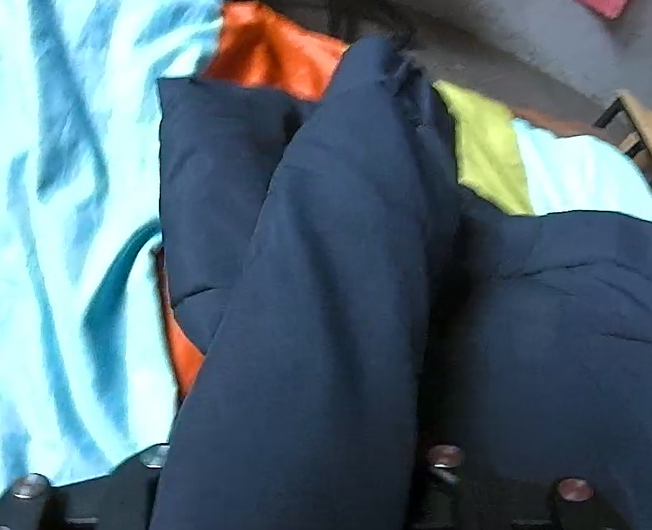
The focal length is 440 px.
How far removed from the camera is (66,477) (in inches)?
6.43

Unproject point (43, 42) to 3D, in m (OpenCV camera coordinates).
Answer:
(-0.177, -0.142, 0.213)

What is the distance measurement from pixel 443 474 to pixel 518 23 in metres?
2.07

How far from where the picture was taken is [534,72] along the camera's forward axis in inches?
69.32

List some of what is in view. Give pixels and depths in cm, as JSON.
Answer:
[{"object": "dark navy padded jacket", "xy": [300, 351], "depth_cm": 9.3}, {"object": "bed", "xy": [26, 178], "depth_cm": 20.3}]

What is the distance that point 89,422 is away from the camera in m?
0.18

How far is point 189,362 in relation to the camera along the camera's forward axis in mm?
201

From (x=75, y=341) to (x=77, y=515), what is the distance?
14.3 cm

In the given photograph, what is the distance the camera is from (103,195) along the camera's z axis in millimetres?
221

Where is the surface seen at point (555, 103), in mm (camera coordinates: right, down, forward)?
(1028, -705, 1690)

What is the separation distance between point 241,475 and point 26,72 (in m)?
0.27

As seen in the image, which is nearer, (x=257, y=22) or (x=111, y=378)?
(x=111, y=378)

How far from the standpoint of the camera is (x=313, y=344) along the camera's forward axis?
0.310 ft

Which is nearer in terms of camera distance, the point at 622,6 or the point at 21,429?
the point at 21,429

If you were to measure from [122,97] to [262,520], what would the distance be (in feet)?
0.85

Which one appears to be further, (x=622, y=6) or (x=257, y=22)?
(x=622, y=6)

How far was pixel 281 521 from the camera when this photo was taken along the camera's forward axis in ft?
0.22

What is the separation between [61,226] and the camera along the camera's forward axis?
204 mm
